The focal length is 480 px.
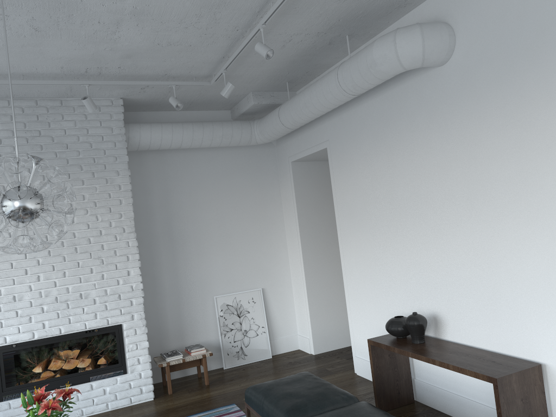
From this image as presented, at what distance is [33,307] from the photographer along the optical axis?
469 cm

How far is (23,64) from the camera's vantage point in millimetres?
3956

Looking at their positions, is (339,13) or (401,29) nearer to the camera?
(401,29)

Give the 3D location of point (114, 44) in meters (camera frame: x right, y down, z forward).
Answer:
(-1.28, -1.28, 3.78)

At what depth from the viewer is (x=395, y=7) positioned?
3.72 meters

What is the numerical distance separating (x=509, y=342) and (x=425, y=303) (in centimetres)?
82

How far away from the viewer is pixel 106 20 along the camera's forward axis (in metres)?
3.36

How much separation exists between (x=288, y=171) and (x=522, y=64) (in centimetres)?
355

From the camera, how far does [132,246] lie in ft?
16.7

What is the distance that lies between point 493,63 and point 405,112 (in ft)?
3.02

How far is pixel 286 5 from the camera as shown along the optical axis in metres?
3.45

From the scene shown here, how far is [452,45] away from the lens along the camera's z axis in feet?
11.2

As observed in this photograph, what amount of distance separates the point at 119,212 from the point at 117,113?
1064 millimetres

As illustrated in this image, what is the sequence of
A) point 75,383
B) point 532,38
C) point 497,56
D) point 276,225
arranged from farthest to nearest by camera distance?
point 276,225
point 75,383
point 497,56
point 532,38

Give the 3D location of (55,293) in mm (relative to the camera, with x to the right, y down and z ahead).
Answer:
(-2201, 841, 4766)

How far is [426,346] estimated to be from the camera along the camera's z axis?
12.0ft

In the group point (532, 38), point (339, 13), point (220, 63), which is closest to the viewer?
point (532, 38)

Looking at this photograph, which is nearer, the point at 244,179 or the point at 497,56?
the point at 497,56

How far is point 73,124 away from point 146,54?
141 cm

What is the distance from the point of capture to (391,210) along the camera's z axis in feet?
14.1

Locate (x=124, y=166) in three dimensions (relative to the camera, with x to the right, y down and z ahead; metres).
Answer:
(-1.64, -0.45, 5.12)

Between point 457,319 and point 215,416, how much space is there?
2.31m

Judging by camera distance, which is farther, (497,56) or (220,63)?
(220,63)
